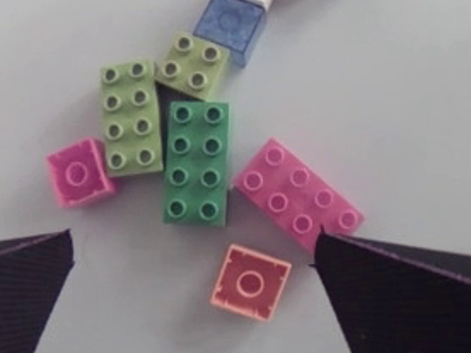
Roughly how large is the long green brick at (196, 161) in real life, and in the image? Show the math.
Physical span ≈ 6.1 cm
Edges: (196, 103), (196, 224)
Span in the image = 224 - 103 = 121 px
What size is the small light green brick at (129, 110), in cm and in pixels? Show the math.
Physical span ≈ 6.0 cm
Edges: (125, 63), (135, 172)
Span in the image = √((135 - 125)² + (172 - 63)²) = 109 px
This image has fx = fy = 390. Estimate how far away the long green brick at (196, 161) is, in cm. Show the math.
Depth = focal length × physical span / span in the image = 390 × 6.1 / 121 = 19.7 cm
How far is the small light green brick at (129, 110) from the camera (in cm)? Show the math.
Depth = focal length × physical span / span in the image = 390 × 6.0 / 109 = 21.5 cm
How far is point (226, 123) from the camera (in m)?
0.194
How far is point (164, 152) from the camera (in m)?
0.211
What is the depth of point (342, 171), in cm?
19.7
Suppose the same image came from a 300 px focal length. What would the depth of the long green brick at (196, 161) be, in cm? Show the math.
Depth = focal length × physical span / span in the image = 300 × 6.1 / 121 = 15.1 cm
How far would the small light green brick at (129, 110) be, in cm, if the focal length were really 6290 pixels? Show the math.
Depth = focal length × physical span / span in the image = 6290 × 6.0 / 109 = 346.2 cm
